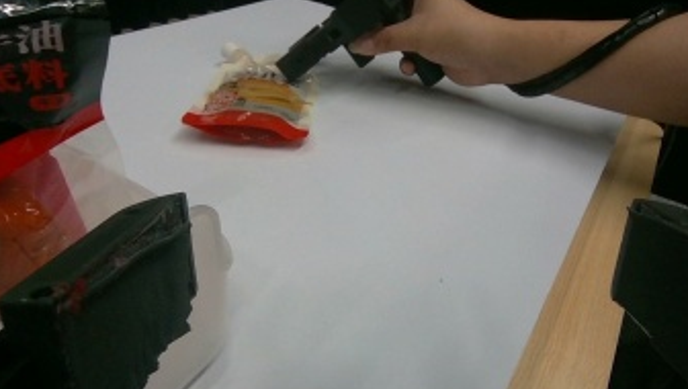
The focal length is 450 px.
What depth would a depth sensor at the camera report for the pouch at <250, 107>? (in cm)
34.4cm
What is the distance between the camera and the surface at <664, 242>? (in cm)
7.6cm
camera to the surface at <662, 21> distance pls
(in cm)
29.6cm
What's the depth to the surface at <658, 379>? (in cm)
21.1cm
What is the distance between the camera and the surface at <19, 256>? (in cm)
15.1cm
